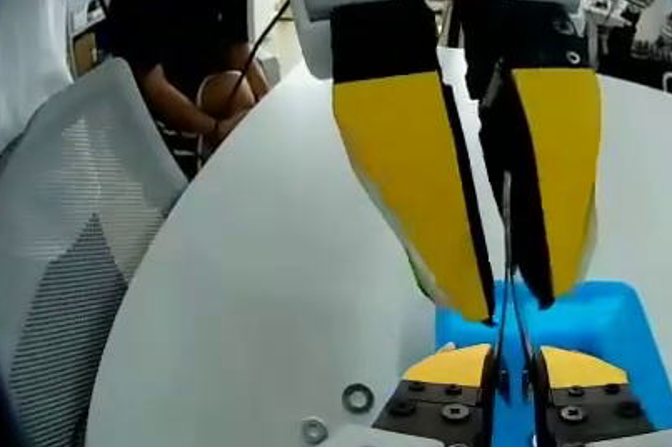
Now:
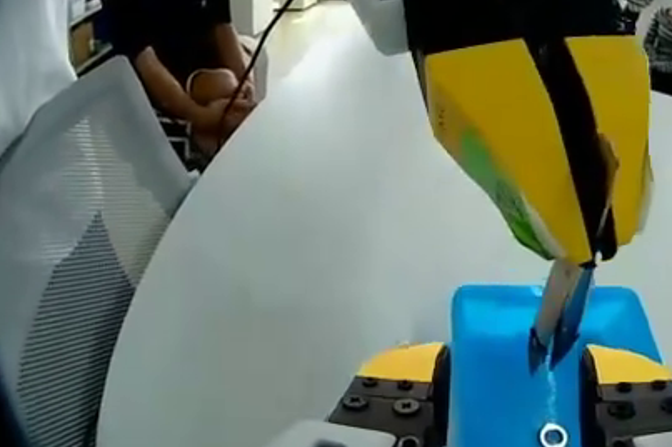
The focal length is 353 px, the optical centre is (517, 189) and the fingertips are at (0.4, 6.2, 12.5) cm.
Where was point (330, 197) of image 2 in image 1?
[324, 198]
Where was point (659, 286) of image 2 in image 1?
[659, 282]
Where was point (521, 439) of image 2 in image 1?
[509, 443]
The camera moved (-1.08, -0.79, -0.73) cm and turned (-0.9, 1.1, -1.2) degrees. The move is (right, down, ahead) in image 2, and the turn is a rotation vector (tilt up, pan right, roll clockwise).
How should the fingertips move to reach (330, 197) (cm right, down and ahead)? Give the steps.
Match in image 1: (324, 198)
Lens distortion: too large to triangulate
Estimated depth ≈ 28.5 cm
Right of the camera ≈ -16.7 cm
Down from the camera ≈ 0.7 cm
Offset = (right, down, depth) - fingertips = (-16.7, 0.7, 28.5) - (0.4, 6.2, 12.5) = (-17.1, -5.5, 16.0) cm
If I closed now, would that point be between the fingertips? no
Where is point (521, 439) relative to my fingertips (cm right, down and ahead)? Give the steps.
Match in image 1: (509, 443)
Lens distortion: too large to triangulate
Estimated depth ≈ 17.2 cm
Right of the camera ≈ 0.2 cm
Down from the camera ≈ 14.9 cm
Offset = (right, down, depth) - fingertips = (0.2, 14.9, 17.2) - (0.4, 6.2, 12.5) = (-0.2, 8.7, 4.7) cm
If I closed now, would that point be between the fingertips? no
